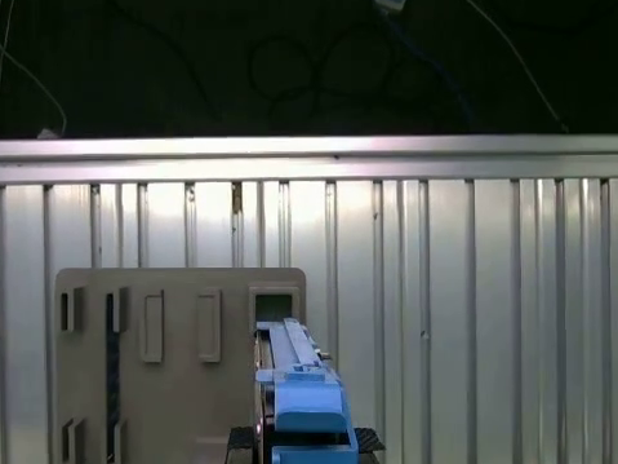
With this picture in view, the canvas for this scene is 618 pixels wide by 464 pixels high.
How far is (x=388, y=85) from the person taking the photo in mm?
1301

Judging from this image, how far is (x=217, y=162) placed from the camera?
0.432 metres

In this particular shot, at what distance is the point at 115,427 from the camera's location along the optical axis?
0.391 m

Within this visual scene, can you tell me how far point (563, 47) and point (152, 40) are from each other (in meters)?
1.029

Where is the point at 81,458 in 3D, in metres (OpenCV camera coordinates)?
(-0.186, 0.185, 0.395)

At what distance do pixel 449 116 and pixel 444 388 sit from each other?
996 mm

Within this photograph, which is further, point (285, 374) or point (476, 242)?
point (476, 242)

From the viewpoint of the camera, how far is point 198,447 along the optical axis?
40.9 centimetres

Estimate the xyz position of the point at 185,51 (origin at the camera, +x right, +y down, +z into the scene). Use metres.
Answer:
(-0.306, -0.445, 1.256)

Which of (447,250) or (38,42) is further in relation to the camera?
(38,42)

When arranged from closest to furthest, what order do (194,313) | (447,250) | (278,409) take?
(278,409) < (194,313) < (447,250)

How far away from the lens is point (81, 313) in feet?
1.321

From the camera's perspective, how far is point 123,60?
124.4 cm

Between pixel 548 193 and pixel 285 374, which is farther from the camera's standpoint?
pixel 548 193

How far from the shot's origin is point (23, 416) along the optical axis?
0.405 metres

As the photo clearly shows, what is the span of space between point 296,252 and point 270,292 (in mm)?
56

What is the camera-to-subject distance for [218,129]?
49.55 inches

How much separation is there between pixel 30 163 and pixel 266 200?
0.203 metres

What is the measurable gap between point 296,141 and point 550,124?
3.655ft

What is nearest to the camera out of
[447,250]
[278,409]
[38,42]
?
[278,409]

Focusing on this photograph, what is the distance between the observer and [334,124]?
4.217 feet

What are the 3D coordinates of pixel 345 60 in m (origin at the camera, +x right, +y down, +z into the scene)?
(0.087, -0.423, 1.291)

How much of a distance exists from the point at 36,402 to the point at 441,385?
13.59 inches
